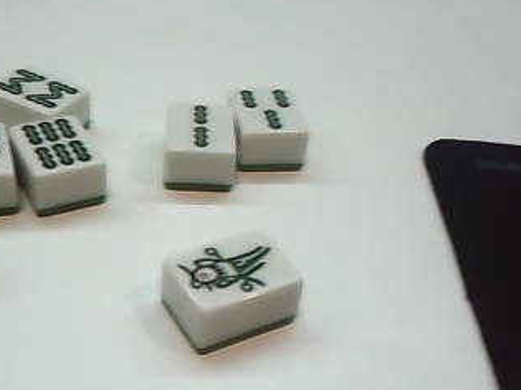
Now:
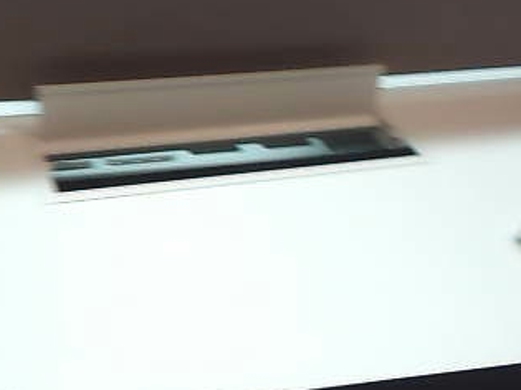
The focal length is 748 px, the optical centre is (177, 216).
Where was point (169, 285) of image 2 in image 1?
[461, 51]
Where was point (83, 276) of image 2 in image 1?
[358, 32]
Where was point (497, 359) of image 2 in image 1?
out of view
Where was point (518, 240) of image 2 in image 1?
out of view
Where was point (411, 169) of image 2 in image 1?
out of view
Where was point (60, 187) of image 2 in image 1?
out of view
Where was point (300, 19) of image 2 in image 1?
out of view
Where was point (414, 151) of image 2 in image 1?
out of view
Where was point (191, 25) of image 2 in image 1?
out of view
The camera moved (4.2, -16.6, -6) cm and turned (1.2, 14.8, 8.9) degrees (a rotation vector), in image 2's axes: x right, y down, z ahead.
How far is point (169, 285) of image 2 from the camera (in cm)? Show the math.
In image 1: (461, 51)
Lens distortion: small
With the camera's turn undone = (461, 51) rotated by (-1.2, -14.8, -8.9) degrees = (230, 51)
Parallax in y = 51 - 285 = -234 px
Pixels from centre = 51 - 216 = -165 px
Depth = (focal length × move down - pixels from centre × move ahead) / parallax = (748 × (-16.6) - (-165) × (-6)) / (-234) = (-12416.8 - 990) / (-234) = -13406.8 / (-234) = 57.3 cm
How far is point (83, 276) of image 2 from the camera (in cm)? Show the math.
In image 1: (358, 32)
Lens distortion: small
With the camera's turn undone = (358, 32) rotated by (-1.2, -14.8, -8.9) degrees = (133, 42)
Parallax in y = 42 - 276 = -234 px
Pixels from centre = 42 - 216 = -174 px
Depth = (focal length × move down - pixels from centre × move ahead) / parallax = (748 × (-16.6) - (-174) × (-6)) / (-234) = (-12416.8 - 1044) / (-234) = -13460.8 / (-234) = 57.5 cm
